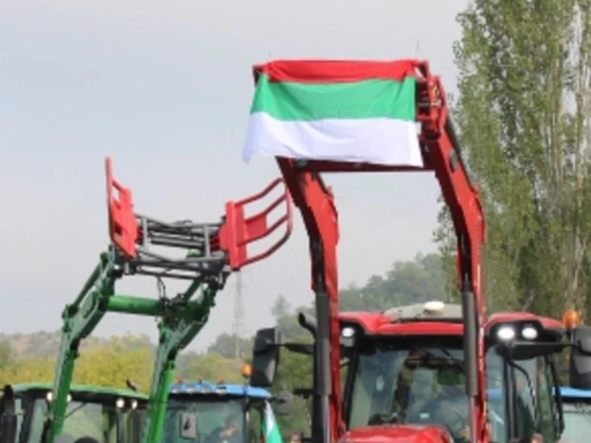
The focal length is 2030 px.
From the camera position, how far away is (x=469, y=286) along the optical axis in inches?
641

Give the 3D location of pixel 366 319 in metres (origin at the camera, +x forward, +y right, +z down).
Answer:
(17.39, 0.61, 0.84)

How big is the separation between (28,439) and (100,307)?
1.65 metres

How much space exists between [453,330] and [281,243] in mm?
6160

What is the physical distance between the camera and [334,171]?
55.0 feet

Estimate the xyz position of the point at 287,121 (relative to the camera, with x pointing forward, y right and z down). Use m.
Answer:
(16.11, -0.06, -0.79)

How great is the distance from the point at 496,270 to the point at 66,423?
20404 millimetres

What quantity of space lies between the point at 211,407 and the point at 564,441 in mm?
4984

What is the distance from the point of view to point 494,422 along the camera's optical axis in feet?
56.2

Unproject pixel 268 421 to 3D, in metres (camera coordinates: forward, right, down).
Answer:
(24.63, -0.33, 2.44)

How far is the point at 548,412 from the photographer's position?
18.0 m

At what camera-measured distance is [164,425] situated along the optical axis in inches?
959

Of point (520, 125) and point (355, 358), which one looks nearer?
point (355, 358)

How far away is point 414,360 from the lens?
17249 mm

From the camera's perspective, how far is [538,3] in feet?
137

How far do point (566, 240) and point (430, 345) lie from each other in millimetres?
24696

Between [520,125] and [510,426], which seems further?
[520,125]

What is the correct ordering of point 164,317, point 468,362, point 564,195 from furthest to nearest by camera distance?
point 564,195 → point 164,317 → point 468,362

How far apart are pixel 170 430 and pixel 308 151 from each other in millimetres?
9324

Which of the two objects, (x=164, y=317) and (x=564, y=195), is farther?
(x=564, y=195)

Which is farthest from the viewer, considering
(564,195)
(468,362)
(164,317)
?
(564,195)

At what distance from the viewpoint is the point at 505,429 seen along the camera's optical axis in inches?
676

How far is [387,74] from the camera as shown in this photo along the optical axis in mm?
16110
